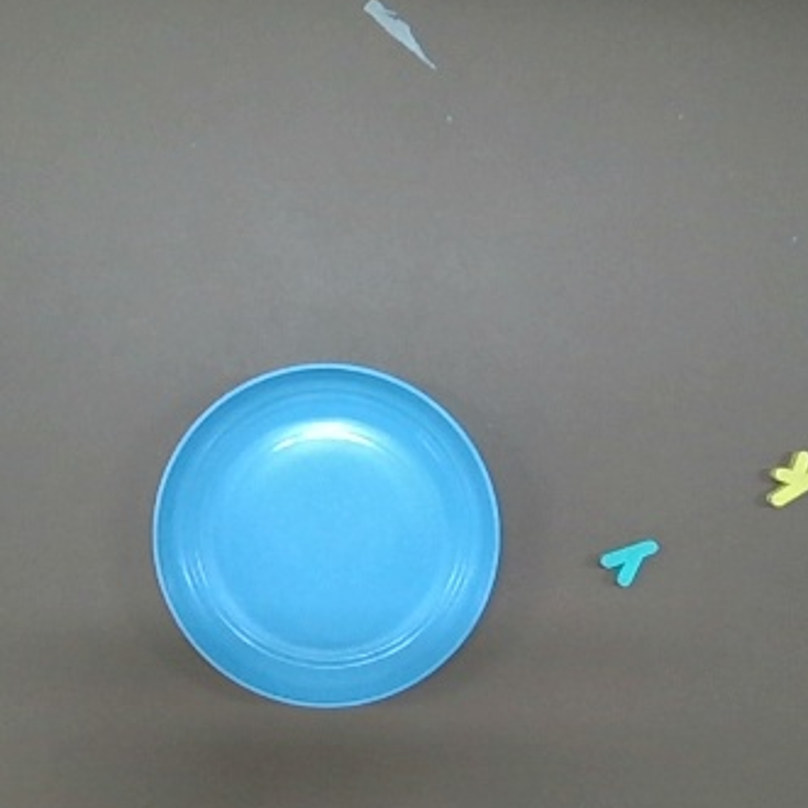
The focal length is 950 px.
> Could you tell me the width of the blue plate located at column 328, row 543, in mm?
197 millimetres
